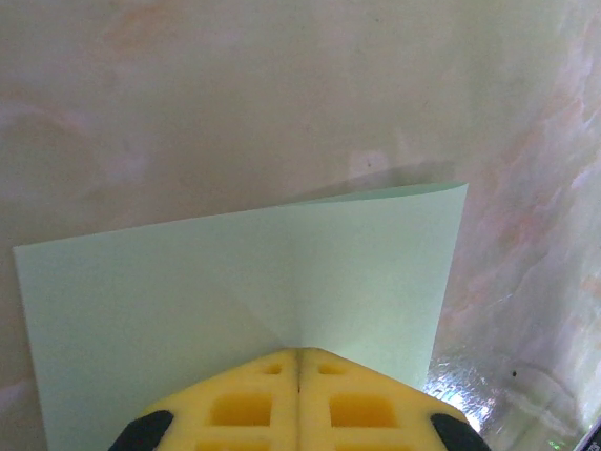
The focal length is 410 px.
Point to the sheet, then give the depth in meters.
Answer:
(221, 279), 0.076 meters

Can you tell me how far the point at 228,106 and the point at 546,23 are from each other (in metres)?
0.106

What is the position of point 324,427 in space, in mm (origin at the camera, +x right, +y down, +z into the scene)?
(3, 30, 61)

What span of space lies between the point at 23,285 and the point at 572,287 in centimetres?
22.9

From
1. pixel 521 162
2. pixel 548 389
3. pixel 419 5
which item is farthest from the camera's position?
pixel 548 389

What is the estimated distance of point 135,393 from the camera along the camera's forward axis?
2.89 inches

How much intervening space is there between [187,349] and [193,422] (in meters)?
0.017

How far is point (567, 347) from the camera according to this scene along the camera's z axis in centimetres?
23.3

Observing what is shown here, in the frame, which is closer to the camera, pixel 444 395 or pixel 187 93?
pixel 187 93

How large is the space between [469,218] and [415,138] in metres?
0.039

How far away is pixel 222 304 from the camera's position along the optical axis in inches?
3.09

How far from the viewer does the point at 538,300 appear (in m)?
0.181

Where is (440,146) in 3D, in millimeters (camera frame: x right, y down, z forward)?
(36, -20, 105)

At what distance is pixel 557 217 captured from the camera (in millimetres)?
167

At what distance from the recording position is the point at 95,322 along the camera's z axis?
0.065 meters

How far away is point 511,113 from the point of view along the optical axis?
121 mm

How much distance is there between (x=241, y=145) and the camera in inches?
2.76

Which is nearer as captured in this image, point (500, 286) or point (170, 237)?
point (170, 237)
